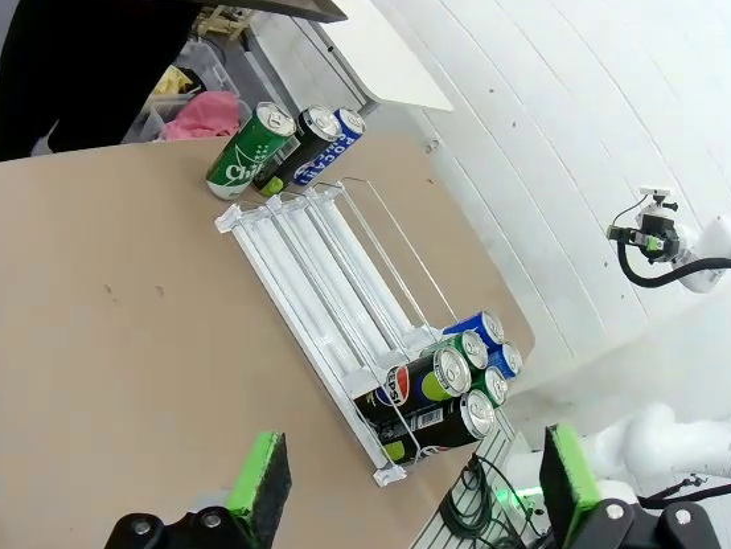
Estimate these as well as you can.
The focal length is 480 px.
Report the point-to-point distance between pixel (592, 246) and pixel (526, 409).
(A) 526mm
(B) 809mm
(B) 809mm
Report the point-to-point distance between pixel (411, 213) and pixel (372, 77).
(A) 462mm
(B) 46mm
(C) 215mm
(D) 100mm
(A) 462mm
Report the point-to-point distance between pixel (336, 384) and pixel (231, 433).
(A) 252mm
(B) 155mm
(B) 155mm
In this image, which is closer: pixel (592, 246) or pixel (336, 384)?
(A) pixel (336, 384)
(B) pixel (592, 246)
(A) pixel (336, 384)
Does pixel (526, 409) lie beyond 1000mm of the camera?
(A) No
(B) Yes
(B) Yes
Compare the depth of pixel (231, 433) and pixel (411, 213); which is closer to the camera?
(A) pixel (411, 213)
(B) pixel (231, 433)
(B) pixel (231, 433)
